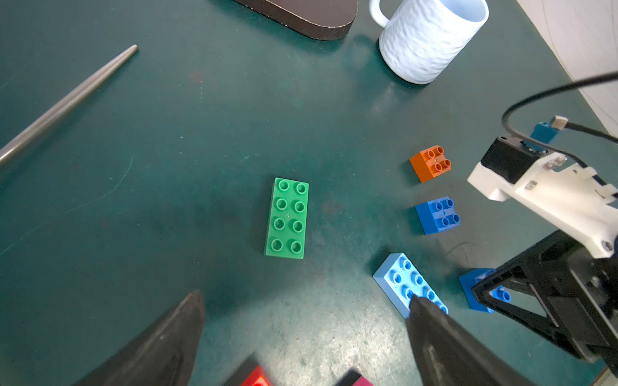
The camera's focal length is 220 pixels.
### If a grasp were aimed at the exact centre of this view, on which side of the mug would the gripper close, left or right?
Left.

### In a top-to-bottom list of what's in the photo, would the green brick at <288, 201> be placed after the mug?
Yes.

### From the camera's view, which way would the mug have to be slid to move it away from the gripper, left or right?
Right.

